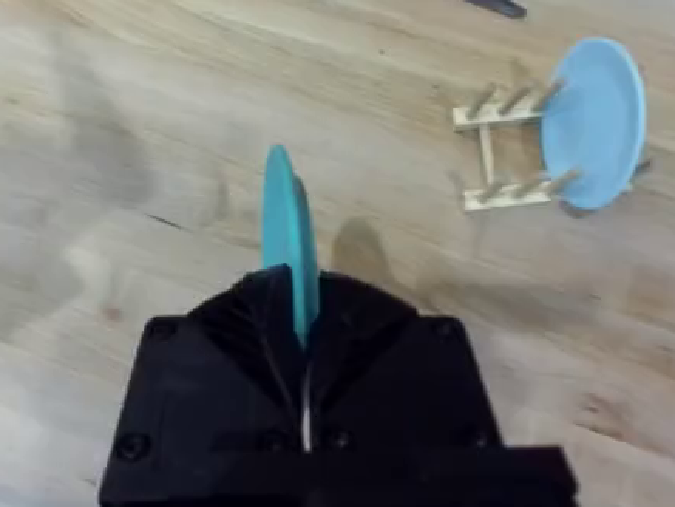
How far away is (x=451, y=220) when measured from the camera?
1.501ft

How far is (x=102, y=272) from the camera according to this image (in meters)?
0.450

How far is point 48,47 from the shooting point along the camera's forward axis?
474 millimetres

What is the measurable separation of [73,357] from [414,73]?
362mm

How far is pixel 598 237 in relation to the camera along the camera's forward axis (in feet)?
1.497

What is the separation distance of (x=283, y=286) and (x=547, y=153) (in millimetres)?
342

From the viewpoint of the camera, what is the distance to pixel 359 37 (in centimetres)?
47.5

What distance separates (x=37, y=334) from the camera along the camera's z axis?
443mm

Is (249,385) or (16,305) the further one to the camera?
(16,305)

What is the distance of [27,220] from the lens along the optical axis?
0.455 m

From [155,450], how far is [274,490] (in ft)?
0.100

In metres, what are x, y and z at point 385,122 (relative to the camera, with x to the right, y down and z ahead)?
(0.039, -0.108, 0.467)

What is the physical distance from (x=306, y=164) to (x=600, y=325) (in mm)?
260

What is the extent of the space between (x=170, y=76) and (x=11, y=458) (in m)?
0.335

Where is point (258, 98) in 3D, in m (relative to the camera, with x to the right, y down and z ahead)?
(-0.066, -0.131, 0.469)

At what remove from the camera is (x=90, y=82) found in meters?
0.470

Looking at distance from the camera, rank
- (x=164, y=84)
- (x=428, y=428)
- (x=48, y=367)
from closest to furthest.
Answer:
1. (x=428, y=428)
2. (x=48, y=367)
3. (x=164, y=84)

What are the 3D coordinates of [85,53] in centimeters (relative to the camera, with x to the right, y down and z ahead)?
(-21.8, -17.4, 47.3)

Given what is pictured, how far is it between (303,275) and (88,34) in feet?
1.365

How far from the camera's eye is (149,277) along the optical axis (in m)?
0.450

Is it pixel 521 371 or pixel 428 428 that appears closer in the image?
pixel 428 428

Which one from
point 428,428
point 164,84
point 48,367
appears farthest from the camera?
point 164,84
